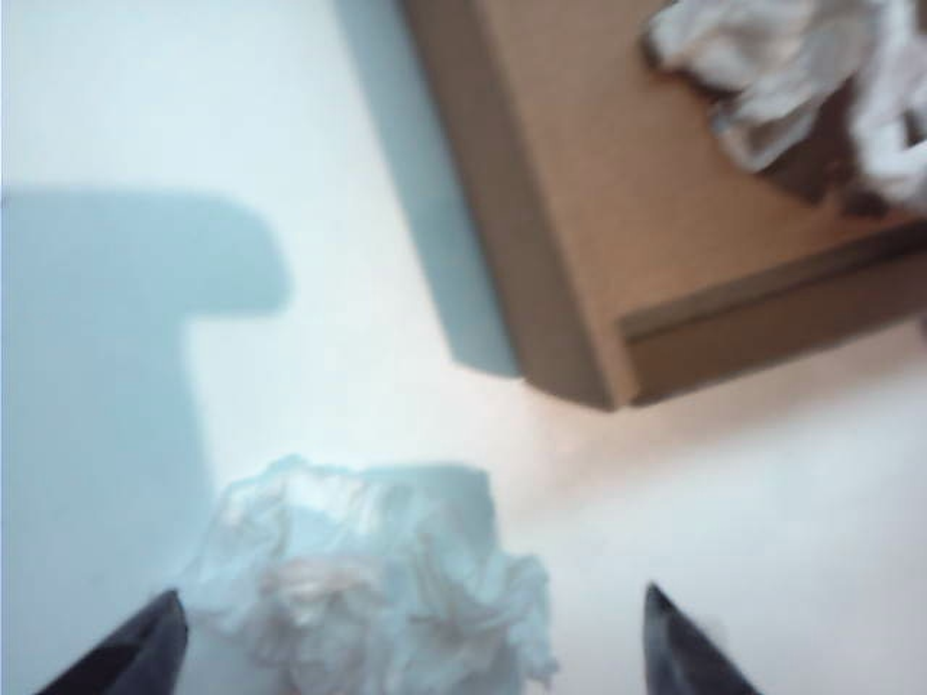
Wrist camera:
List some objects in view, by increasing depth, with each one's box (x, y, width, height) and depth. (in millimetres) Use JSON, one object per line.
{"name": "crumpled white tissue", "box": [646, 0, 281, 213], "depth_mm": 145}
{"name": "crumpled white tissue", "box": [180, 459, 376, 236], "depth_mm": 157}
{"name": "brown cardboard box", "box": [406, 0, 521, 408], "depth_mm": 166}

